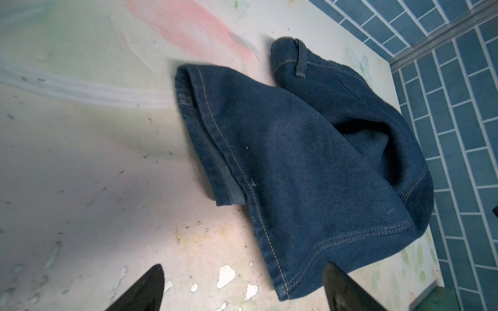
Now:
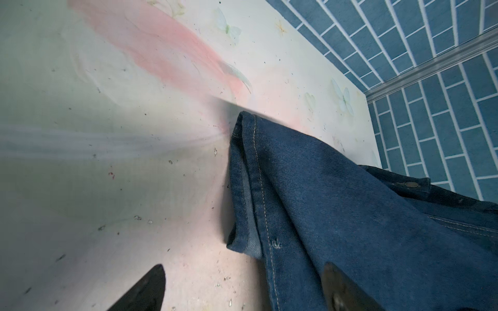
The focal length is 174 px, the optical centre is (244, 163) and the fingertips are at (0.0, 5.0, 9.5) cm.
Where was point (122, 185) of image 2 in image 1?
[158, 128]
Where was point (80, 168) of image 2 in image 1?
[129, 114]
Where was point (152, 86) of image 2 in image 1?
[175, 55]
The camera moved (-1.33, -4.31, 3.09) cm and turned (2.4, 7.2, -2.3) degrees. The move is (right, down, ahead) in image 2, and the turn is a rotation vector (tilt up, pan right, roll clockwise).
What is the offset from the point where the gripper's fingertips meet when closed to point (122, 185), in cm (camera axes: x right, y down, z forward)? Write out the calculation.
Same point in image 1: (158, 128)
Lens distortion: small, but non-square pixels can throw off triangulation
Estimated depth ≈ 12.6 cm
Right of the camera = (x − centre x) × depth ÷ focal length = (122 − 244) × 12.6 ÷ 174 = -8.8 cm
Down from the camera = (y − centre y) × depth ÷ focal length = (185 − 163) × 12.6 ÷ 174 = 1.6 cm
Offset = (right, down, depth) − fingertips = (-8.8, 1.6, 12.6) − (0.0, 5.0, 9.5) = (-8.8, -3.4, 3.1) cm
Between the fingers? no
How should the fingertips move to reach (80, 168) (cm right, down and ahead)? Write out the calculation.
Same point in image 1: (129, 114)
Lens distortion: small
With the camera's turn undone = (129, 114) rotated by (-2.4, -7.2, 2.3) degrees = (98, 112)
Disparity in y = 112 − 168 = -56 px
Pixels from centre = 112 − 163 = -51 px
Depth = (focal length × move down − pixels from centre × move ahead) ÷ disparity = (174 × (-4.31) − (-51) × 3.09) ÷ (-56) = (-749.94 − (-157.59)) ÷ (-56) = -592.35 ÷ (-56) = 10.6 cm
Right of the camera = (x − centre x) × depth ÷ focal length = (80 − 244) × 10.6 ÷ 174 = -10.0 cm
Down from the camera = (y − centre y) × depth ÷ focal length = (168 − 163) × 10.6 ÷ 174 = 0.3 cm
Offset = (right, down, depth) − fingertips = (-10.0, 0.3, 10.6) − (0.0, 5.0, 9.5) = (-10.0, -4.7, 1.1) cm
Between the fingers? no
